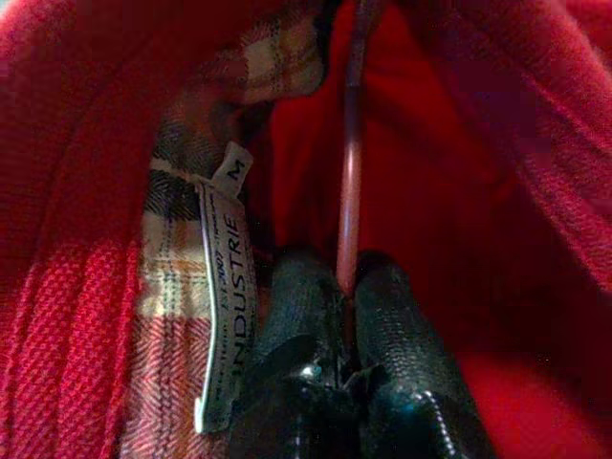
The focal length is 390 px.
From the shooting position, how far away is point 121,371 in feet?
0.218

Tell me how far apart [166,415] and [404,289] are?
0.159ft

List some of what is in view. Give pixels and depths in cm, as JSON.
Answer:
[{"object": "size label", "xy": [224, 287], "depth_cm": 8.1}]

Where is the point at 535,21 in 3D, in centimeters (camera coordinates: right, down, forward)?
(3.7, -3.3, 6.2)

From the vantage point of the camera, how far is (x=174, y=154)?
8.2cm

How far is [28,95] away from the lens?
0.184 feet

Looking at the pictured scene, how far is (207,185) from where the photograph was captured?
9.0 centimetres

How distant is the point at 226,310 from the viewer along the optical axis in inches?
3.13

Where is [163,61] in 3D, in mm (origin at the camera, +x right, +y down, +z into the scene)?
(-26, -30, 70)

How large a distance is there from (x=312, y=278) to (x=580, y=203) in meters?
0.049

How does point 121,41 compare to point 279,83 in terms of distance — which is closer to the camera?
point 121,41

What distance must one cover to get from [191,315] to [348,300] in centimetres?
3.2

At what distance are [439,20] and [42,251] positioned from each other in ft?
0.271

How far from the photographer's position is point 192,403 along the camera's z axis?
7.2 centimetres

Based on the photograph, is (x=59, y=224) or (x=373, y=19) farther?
(x=373, y=19)

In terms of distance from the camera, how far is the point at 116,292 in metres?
0.068

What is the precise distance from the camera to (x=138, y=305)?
7.0cm
